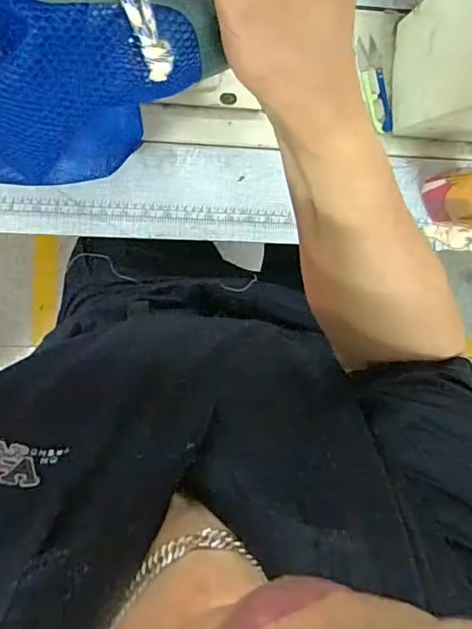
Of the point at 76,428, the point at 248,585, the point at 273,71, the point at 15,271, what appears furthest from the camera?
the point at 15,271

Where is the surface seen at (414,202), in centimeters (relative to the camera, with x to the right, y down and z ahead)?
(23.0, -14.5, 63.9)

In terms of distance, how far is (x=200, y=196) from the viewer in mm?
620

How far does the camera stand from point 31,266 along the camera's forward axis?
4.517ft

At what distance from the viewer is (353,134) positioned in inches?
9.02

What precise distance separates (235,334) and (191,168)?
26.5 cm

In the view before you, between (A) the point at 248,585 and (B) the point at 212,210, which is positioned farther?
(B) the point at 212,210

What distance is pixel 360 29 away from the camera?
23.00 inches

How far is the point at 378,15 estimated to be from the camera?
1.889ft

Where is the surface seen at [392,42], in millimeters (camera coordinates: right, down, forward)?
(194, -336, 580)

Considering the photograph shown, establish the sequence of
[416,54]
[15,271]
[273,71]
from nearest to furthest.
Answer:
[273,71]
[416,54]
[15,271]

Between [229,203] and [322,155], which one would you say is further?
[229,203]

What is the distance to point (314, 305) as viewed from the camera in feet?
1.205

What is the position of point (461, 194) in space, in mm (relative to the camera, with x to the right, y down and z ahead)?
(240, -127, 524)

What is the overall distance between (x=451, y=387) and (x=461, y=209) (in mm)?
268

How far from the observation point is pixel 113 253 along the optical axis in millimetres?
678

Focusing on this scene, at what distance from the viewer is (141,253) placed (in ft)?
2.252

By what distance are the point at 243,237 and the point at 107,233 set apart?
0.164m

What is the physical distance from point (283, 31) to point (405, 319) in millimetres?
195

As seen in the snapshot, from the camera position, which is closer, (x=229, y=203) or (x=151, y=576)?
(x=151, y=576)

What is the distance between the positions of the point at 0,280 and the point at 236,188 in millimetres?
985

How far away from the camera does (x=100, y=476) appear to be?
278 millimetres

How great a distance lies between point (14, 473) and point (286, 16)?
24.0 centimetres
